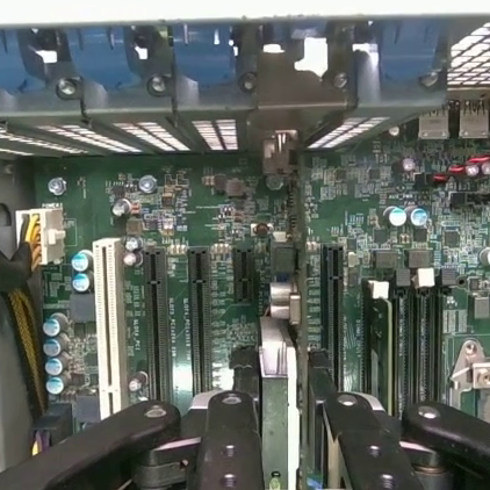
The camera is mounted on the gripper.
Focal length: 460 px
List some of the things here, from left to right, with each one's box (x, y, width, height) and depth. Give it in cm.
white power connector: [15, 208, 51, 57]; 19.7 cm
blue plastic latch: [66, 27, 77, 62]; 8.9 cm
blue capacitor: [71, 250, 22, 23]; 20.7 cm
blue capacitor: [72, 273, 20, 20]; 20.7 cm
white PCI slot: [93, 238, 36, 181]; 20.0 cm
black PCIe slot: [144, 247, 29, 154]; 21.4 cm
blue plastic latch: [172, 24, 64, 62]; 9.0 cm
black PCIe slot: [187, 247, 25, 147]; 20.9 cm
black PCIe slot: [232, 247, 25, 56]; 20.9 cm
black PCIe slot: [320, 244, 24, 146]; 20.8 cm
blue plastic latch: [372, 19, 74, 63]; 8.9 cm
blue capacitor: [406, 206, 22, 23]; 20.9 cm

